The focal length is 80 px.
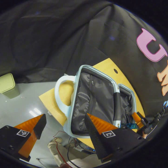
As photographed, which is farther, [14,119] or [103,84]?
[14,119]

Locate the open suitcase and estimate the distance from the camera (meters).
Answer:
(99,102), 0.286 meters

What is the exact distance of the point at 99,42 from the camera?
2.197 feet

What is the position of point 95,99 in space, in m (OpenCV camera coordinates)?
(0.049, 0.067, 0.285)

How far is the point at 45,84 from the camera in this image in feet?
3.018

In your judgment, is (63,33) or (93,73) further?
(63,33)

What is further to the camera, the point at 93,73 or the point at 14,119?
the point at 14,119

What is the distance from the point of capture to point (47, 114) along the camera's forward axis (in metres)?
0.763

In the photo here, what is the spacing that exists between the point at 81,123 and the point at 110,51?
0.763 meters

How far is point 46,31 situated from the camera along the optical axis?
0.340 m

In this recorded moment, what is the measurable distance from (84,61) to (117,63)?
0.405 m

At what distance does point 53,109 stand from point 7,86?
60.4cm

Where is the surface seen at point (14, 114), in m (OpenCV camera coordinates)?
(-0.781, 0.422, 0.514)

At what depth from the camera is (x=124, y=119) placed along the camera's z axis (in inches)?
14.89

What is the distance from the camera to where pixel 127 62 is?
2.063ft

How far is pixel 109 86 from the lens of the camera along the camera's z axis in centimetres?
36.6

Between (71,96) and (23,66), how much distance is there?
0.597 meters

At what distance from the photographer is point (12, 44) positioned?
0.228 meters
